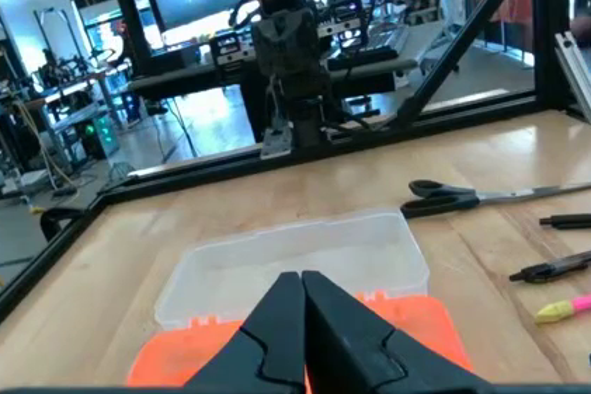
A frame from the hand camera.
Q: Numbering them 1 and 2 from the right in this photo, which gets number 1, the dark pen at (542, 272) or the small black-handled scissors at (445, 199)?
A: The dark pen
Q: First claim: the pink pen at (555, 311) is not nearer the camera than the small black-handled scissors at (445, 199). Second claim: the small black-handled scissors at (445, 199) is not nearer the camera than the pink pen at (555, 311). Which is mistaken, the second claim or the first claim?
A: The first claim
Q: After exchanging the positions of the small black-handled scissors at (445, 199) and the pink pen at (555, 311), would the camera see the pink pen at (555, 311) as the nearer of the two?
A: No
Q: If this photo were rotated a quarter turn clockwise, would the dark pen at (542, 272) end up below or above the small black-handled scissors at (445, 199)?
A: Below
